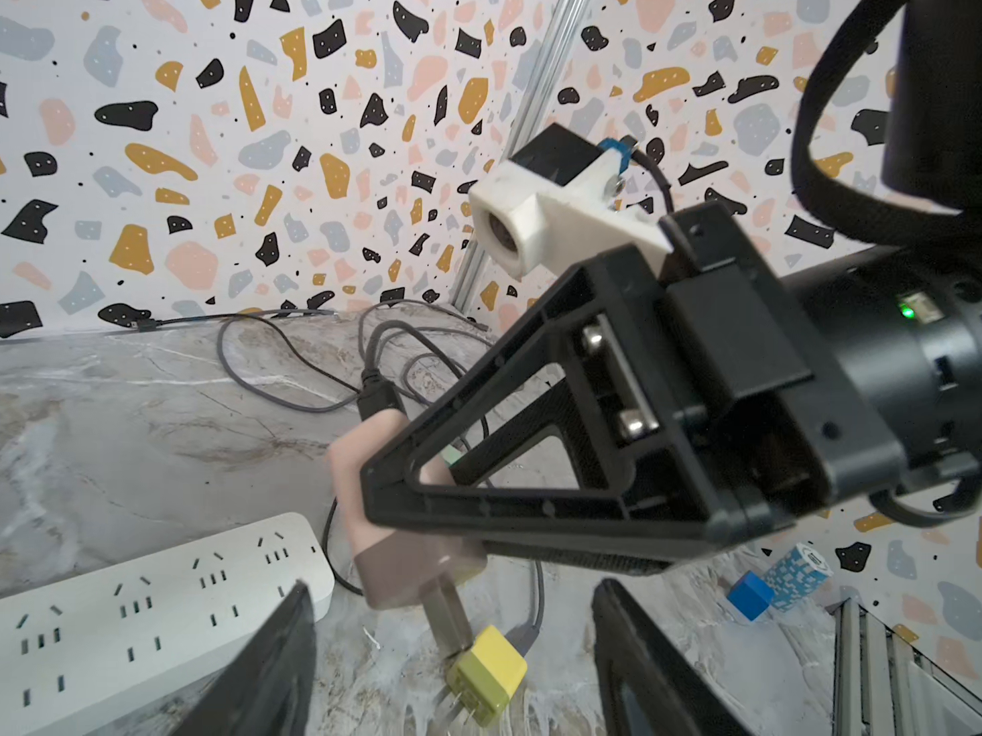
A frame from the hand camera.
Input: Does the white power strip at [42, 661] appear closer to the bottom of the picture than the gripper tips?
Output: yes
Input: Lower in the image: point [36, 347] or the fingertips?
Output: the fingertips
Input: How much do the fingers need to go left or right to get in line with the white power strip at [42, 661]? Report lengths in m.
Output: left by 0.216
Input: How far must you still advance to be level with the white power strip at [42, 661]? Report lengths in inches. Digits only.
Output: 3.1
